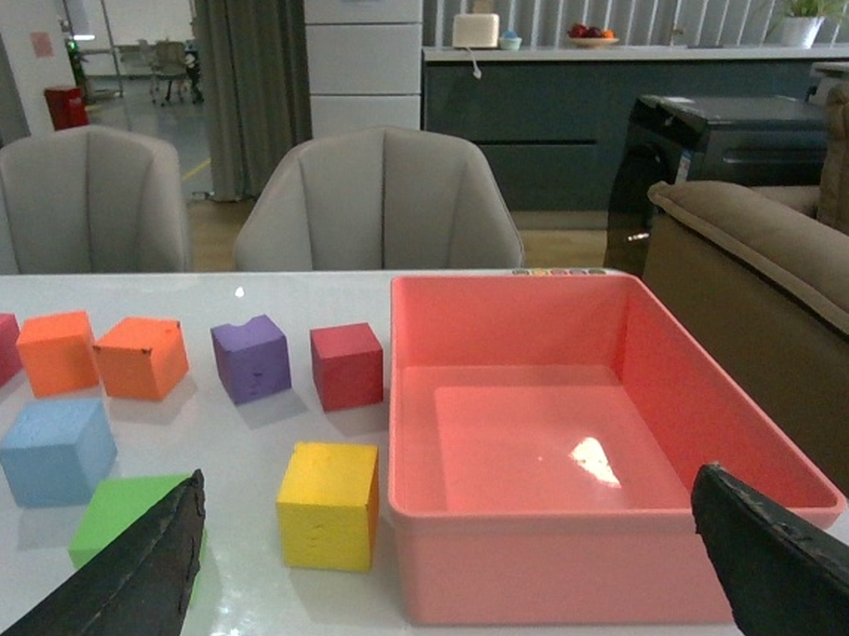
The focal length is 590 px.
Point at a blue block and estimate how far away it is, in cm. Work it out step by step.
Location: (58, 448)
Endpoints: (53, 401), (59, 504)
Apparent size = √((59 − 53)² + (504 − 401)²) = 103 px
Physical size ≈ 8.2 cm
Distance from the camera = focal length × physical size / apparent size = 590 × 8.2 / 103 = 47.0 cm
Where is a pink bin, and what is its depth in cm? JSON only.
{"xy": [558, 408], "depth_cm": 56.4}
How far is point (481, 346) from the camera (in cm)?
62.2
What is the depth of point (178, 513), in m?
0.088
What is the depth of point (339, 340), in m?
0.567
